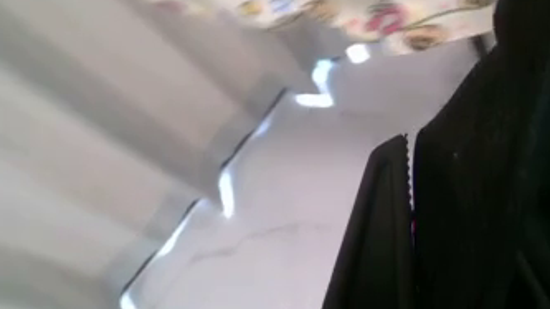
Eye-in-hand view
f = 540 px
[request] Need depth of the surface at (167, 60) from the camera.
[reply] 1.313 meters
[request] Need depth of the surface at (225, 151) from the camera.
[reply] 1.543 meters
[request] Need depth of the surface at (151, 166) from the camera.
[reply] 1.334 meters
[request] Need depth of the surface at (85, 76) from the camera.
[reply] 1.215 meters
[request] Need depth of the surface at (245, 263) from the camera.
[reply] 1.376 meters
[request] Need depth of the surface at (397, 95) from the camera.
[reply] 1.377 meters
